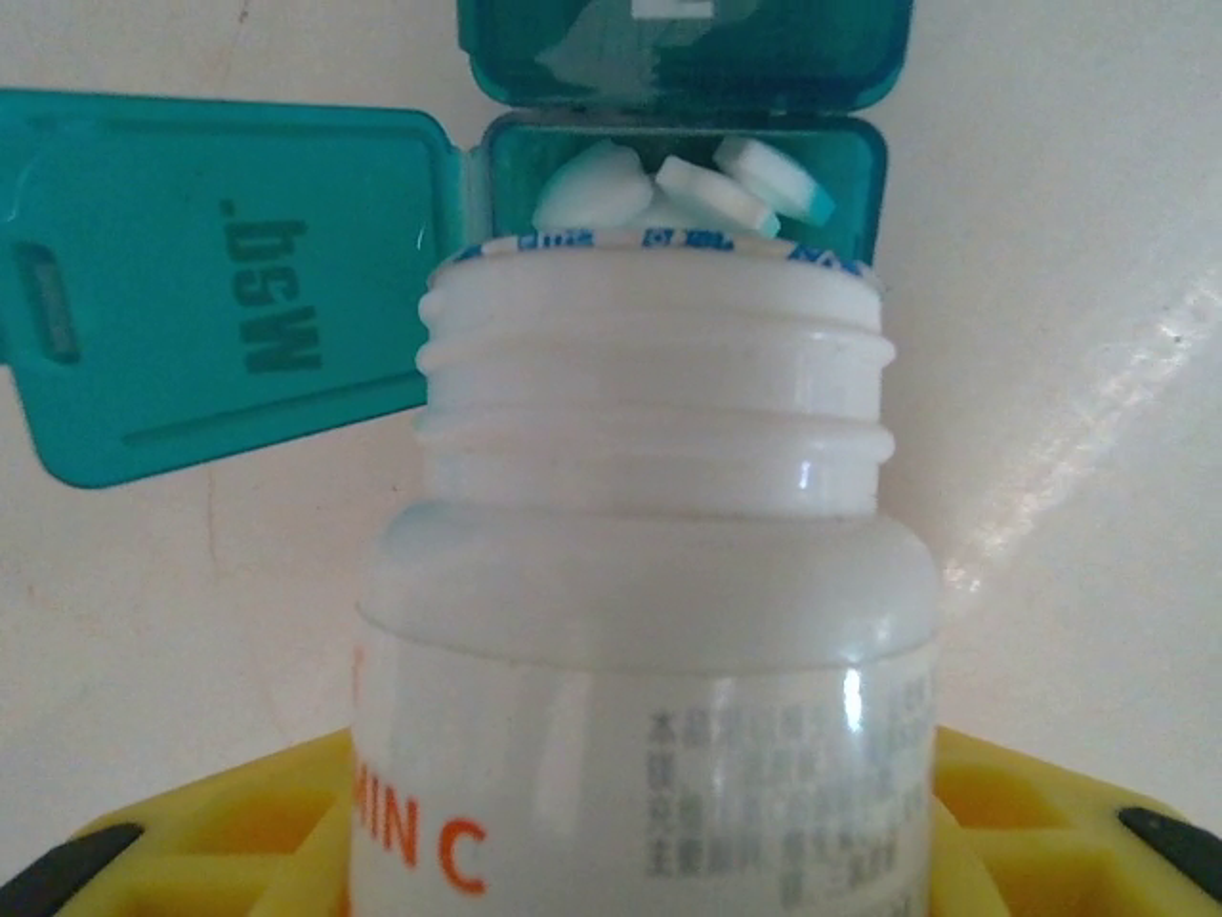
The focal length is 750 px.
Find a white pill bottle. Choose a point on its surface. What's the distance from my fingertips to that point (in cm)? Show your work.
Where the fingertips would meet: pixel (624, 736), depth ≈ 9.4 cm
White pill bottle: pixel (646, 625), depth ≈ 4.7 cm
Ahead = object depth - fingertip depth = 4.7 - 9.4 = -4.7 cm
Right of the fingertips ≈ 0.1 cm
Down from the fingertips ≈ -2.4 cm
Straight-line distance = √(ahead² + right² + down²) = √((-4.7)² + 0.1² + (-2.4)²) = 5.3 cm
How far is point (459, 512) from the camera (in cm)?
5.5
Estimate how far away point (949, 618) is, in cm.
10.4
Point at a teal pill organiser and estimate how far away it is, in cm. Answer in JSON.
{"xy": [218, 266], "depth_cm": 6.1}
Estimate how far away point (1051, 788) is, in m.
0.066
